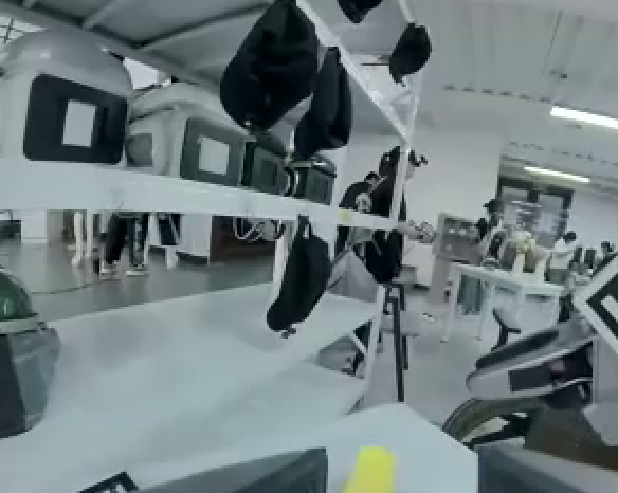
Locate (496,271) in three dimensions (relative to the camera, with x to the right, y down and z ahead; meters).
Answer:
(1.588, 0.189, 2.410)

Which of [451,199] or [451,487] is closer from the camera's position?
[451,487]

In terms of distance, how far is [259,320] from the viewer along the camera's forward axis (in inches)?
43.13

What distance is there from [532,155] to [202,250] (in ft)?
16.57

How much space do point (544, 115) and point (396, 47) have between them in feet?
12.07

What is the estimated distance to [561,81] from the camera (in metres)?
2.54

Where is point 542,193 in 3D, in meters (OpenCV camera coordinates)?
(3.613, -0.973, 4.177)

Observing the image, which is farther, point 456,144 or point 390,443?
point 456,144

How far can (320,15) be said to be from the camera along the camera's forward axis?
1296 millimetres

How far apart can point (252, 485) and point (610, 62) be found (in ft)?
11.96

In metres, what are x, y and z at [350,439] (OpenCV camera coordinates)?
(0.054, 0.315, 0.467)

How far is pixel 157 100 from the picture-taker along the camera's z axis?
714 mm

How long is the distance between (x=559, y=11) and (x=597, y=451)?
288.3 cm

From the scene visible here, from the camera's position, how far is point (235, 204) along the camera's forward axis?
1.991ft

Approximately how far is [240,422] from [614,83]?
410.3 cm

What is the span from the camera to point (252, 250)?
4501 mm

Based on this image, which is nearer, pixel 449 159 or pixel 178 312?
pixel 178 312

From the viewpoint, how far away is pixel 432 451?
0.43 metres

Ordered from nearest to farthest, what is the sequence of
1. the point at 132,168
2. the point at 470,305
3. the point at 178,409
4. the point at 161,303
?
the point at 178,409, the point at 132,168, the point at 161,303, the point at 470,305

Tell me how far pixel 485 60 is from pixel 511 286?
2.41m

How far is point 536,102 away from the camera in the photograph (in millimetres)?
3165

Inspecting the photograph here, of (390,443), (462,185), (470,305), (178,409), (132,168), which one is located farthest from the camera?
(462,185)

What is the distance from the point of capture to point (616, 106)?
243.1 centimetres
